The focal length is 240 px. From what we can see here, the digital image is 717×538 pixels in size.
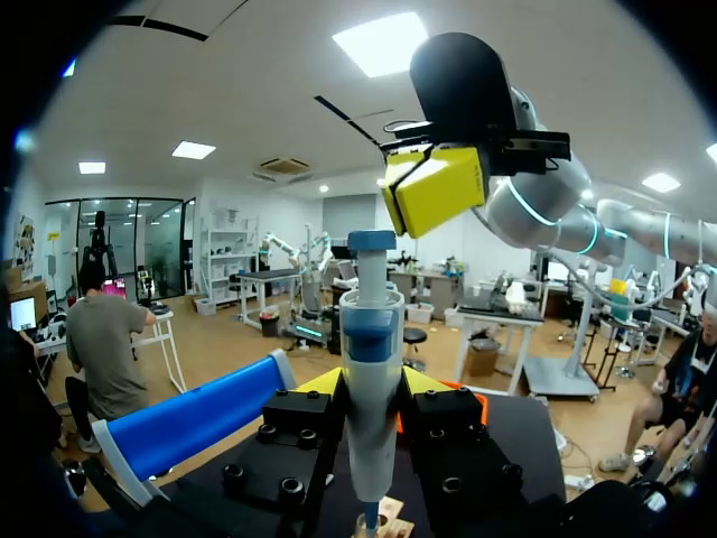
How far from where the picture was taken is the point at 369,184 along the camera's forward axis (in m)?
4.817

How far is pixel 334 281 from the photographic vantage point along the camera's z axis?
2377 mm

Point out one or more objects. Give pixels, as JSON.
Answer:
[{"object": "pipette", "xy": [370, 326]}]

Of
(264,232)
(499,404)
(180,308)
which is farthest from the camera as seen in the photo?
(264,232)

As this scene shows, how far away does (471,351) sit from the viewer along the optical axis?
2132 millimetres

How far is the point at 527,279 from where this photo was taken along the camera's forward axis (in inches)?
168.28

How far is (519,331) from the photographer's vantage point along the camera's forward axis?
3.231 meters

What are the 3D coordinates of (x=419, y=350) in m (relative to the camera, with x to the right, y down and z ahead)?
(0.584, 0.829, 2.710)

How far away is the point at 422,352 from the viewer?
2639 mm

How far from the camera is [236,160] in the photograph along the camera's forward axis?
3.120 m

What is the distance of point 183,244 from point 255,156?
3.082 metres

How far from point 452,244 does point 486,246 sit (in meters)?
0.777

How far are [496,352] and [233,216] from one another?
4776mm

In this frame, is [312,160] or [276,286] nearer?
[312,160]

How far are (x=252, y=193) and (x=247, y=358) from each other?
376.8cm

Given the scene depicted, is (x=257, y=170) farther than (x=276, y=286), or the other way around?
(x=276, y=286)

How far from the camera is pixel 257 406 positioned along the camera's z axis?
0.841 feet

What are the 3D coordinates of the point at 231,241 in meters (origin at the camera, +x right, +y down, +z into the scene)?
(-2.818, -0.792, 4.199)
